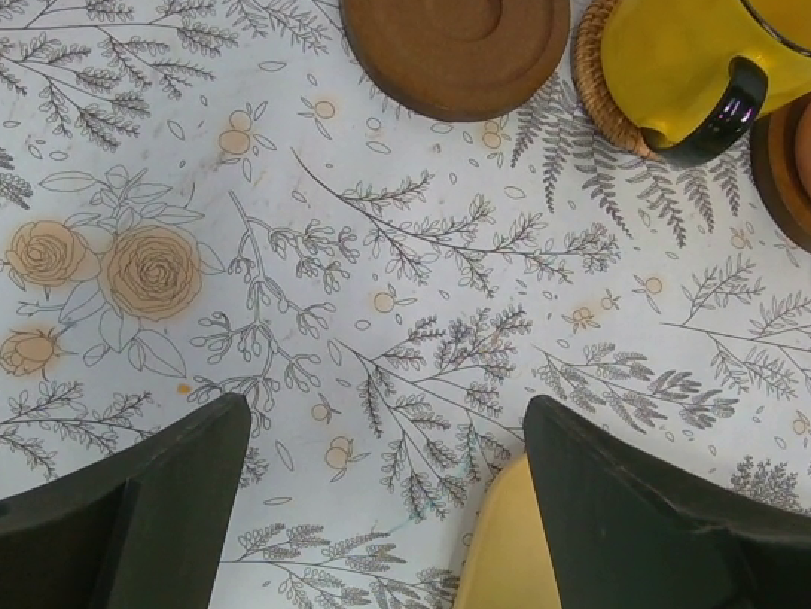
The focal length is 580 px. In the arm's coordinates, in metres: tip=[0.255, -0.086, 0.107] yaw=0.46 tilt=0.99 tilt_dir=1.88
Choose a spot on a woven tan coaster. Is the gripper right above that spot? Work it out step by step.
Woven tan coaster: pixel (609, 119)
Where the gripper would land: (338, 402)
Gap right in the image ≈ 0.128 m
Gap up in the image ≈ 0.134 m
Image right, in the arm's axes = (cos(yaw), sin(yaw)) = (cos(0.46), sin(0.46)) = (0.896, 0.444)
Image up, in the arm's axes = (-sin(yaw), cos(yaw)) = (-0.444, 0.896)
Move = gap right · image right + gap up · image up = 0.128 · (0.896, 0.444) + 0.134 · (-0.444, 0.896) = (0.055, 0.177) m
Target = tip + move = (0.255, -0.086) + (0.055, 0.177) = (0.310, 0.091) m
Distance to move = √(0.055² + 0.177²) = 0.185 m
Lined up (within 0.02 m)? 0.185 ≥ 0.02, so no
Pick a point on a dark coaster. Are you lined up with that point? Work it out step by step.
Dark coaster: pixel (460, 45)
Where the gripper would land: (338, 402)
Gap right in the image ≈ 0.053 m
Gap up in the image ≈ 0.160 m
Image right, in the arm's axes = (cos(yaw), sin(yaw)) = (cos(0.46), sin(0.46)) = (0.896, 0.444)
Image up, in the arm's axes = (-sin(yaw), cos(yaw)) = (-0.444, 0.896)
Move = gap right · image right + gap up · image up = 0.053 · (0.896, 0.444) + 0.160 · (-0.444, 0.896) = (-0.024, 0.167) m
Target = tip + move = (0.255, -0.086) + (-0.024, 0.167) = (0.231, 0.081) m
Distance to move = √((-0.024)² + 0.167²) = 0.169 m
Lined up (within 0.02 m)? 0.169 ≥ 0.02, so no
